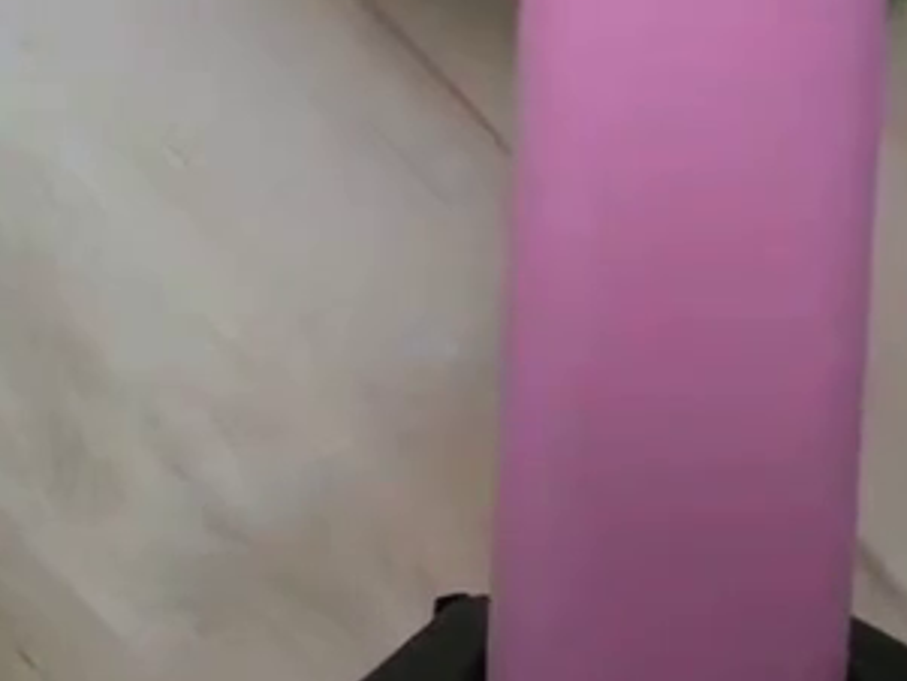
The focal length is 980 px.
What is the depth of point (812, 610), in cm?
7.8
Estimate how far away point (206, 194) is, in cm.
14.4
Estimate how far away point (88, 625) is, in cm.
14.5
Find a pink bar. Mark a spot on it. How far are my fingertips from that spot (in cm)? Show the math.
Where the fingertips would meet: at (647, 650), depth: about 11.0 cm
Pink bar: at (700, 28), depth: about 7.5 cm
Forward = object depth - fingertip depth = 7.5 - 11.0 = -3.5 cm
Right of the fingertips: about 0.1 cm
Down from the fingertips: about -5.4 cm
Straight-line distance = sqrt(forward^2 + right^2 + down^2) = sqrt((-3.5)^2 + 0.1^2 + (-5.4)^2) = 6.4 cm
